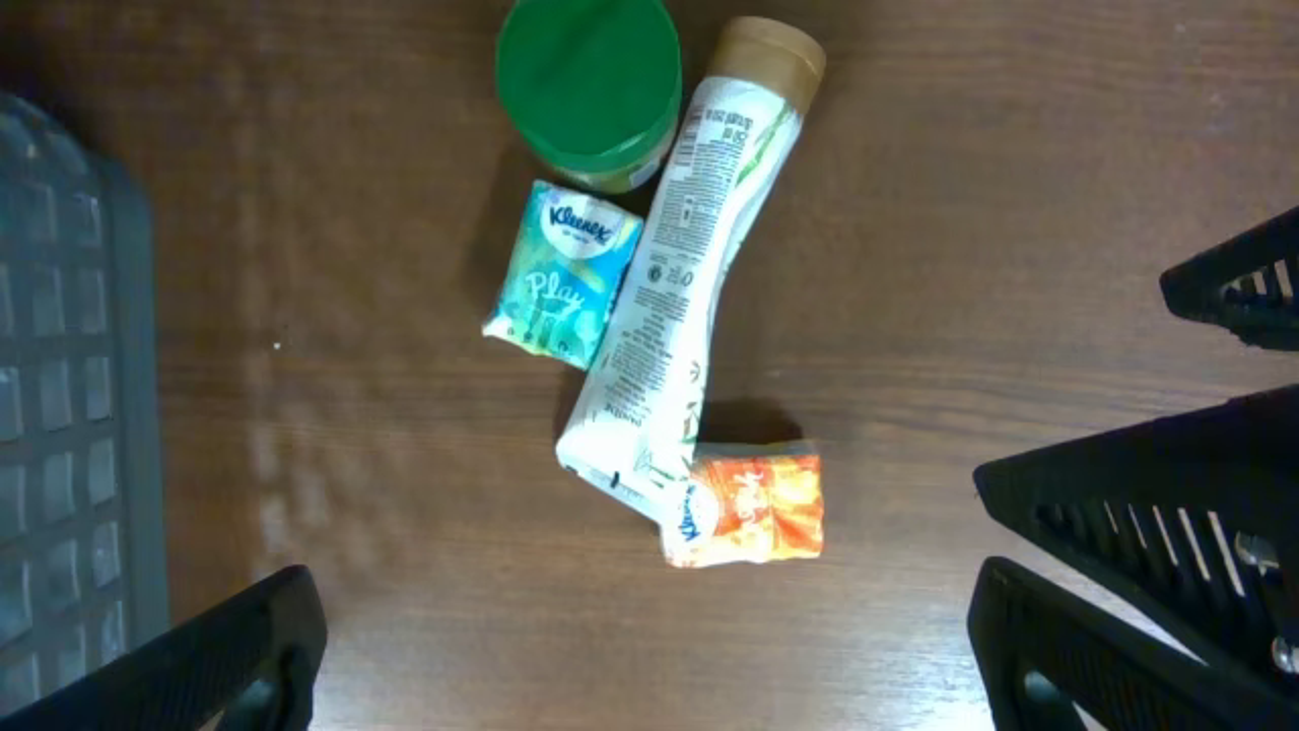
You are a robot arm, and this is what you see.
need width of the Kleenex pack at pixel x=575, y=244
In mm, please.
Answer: 48 mm
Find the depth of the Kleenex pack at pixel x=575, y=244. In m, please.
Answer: 0.289 m
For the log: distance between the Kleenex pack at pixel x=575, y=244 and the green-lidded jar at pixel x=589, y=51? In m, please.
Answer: 0.083 m
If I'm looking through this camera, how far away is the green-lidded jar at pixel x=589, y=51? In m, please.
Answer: 0.230 m
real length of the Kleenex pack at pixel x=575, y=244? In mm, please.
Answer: 74 mm
